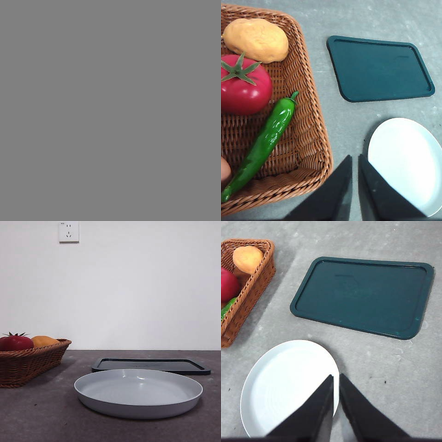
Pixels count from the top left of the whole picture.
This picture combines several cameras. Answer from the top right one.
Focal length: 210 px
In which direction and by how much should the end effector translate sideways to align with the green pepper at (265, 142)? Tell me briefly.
About 12.3 cm left, I think.
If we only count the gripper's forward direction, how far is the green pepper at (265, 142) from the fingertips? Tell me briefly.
About 14.5 cm, forward only.
